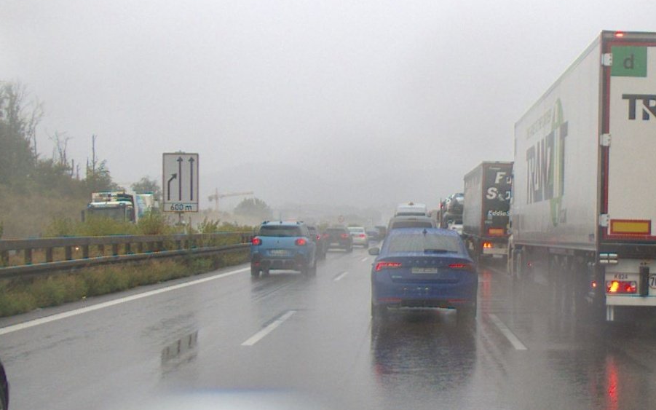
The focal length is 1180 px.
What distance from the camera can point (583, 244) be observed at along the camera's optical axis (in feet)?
57.8

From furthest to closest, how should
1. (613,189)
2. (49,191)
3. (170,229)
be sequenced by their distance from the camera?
(49,191)
(170,229)
(613,189)

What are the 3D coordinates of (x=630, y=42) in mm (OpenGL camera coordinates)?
(4082, 2099, -15646)

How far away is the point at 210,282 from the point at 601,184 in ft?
90.9

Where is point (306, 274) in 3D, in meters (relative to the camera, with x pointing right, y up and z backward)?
(-0.60, -1.93, -34.52)

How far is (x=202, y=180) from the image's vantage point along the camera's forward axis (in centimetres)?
4197

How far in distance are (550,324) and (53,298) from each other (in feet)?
33.4

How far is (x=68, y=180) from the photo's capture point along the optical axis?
4154 cm

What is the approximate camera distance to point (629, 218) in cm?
1559

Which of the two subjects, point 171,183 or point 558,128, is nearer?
point 558,128

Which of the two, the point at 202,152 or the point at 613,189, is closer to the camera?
the point at 613,189

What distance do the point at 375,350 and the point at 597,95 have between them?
545 cm

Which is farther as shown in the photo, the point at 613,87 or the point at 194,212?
the point at 194,212

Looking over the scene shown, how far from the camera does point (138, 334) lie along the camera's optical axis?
4197 cm

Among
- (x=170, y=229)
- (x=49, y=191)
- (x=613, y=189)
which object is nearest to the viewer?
(x=613, y=189)

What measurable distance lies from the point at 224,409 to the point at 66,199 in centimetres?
884

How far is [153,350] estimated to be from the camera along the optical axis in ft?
138

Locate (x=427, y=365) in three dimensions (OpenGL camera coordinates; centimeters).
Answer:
(156, -241, -1834)

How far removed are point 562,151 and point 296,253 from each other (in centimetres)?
1930

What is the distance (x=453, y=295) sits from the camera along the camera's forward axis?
18.3 m

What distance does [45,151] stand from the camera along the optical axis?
41.4m

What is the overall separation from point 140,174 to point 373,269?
81.3 ft

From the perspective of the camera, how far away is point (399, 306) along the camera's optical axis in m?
18.6
